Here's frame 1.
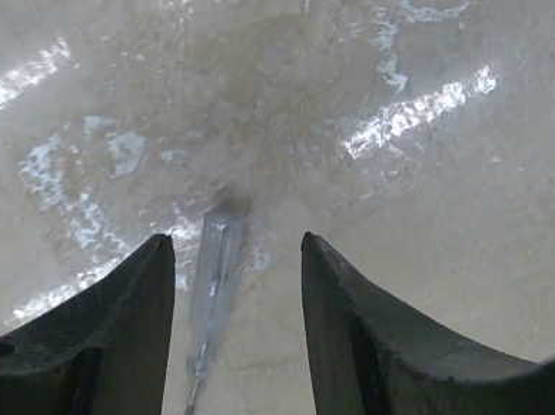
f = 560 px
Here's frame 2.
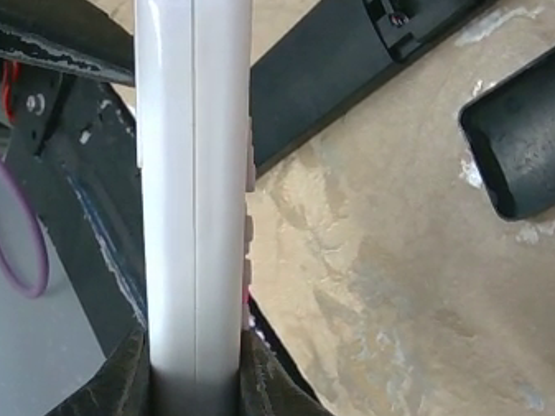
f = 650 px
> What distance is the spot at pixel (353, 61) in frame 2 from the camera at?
Looking through the camera, the spot at pixel (353, 61) in frame 2 is about 23.0 centimeters away.
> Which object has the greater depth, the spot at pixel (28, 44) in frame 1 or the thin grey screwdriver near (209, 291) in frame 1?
Measured from the camera, the farther of the spot at pixel (28, 44) in frame 1 and the thin grey screwdriver near (209, 291) in frame 1 is the thin grey screwdriver near (209, 291) in frame 1.
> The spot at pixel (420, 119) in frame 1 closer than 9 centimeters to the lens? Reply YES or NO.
NO
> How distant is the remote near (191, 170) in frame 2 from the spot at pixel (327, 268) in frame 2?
The straight-line distance between the spot at pixel (327, 268) in frame 2 and the remote near (191, 170) in frame 2 is 16.2 centimeters.
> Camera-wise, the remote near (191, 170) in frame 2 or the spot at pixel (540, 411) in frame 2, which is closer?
Checking the remote near (191, 170) in frame 2 against the spot at pixel (540, 411) in frame 2, the one with less depth is the remote near (191, 170) in frame 2.
